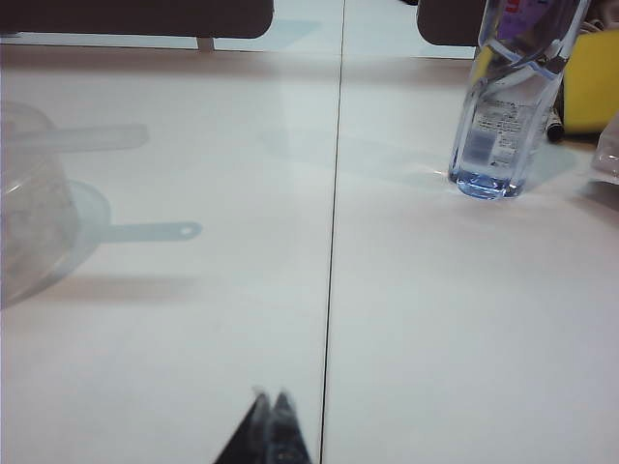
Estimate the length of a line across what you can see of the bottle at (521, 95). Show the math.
True size: about 5.7 cm
Edge pixels: (473, 82), (552, 104)
Apparent size = sqrt((552 - 473)^2 + (104 - 82)^2) = 82 px
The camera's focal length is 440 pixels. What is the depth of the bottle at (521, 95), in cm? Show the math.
Depth = focal length * true size / apparent size = 440 * 5.7 / 82 = 30.6 cm
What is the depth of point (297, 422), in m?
0.214
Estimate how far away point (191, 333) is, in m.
0.255
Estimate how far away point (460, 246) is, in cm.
32.1
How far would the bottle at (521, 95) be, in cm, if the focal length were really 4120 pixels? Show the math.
Depth = focal length * true size / apparent size = 4120 * 5.7 / 82 = 286.4 cm
